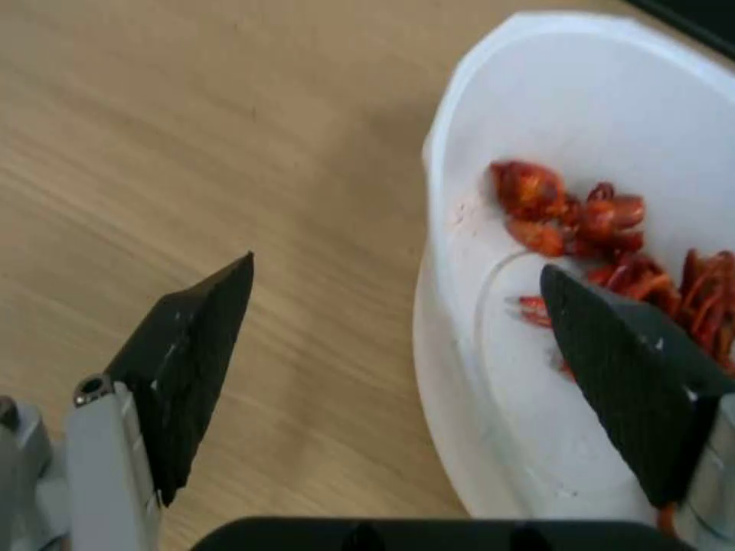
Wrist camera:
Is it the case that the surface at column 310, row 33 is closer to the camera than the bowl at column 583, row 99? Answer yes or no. No
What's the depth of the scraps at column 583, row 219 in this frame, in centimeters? About 23.6 cm
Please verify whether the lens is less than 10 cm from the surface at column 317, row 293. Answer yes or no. No
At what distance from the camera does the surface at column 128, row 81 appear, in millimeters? About 247 mm
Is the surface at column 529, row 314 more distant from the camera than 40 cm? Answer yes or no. No
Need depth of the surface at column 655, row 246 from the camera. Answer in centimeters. About 23.2 cm
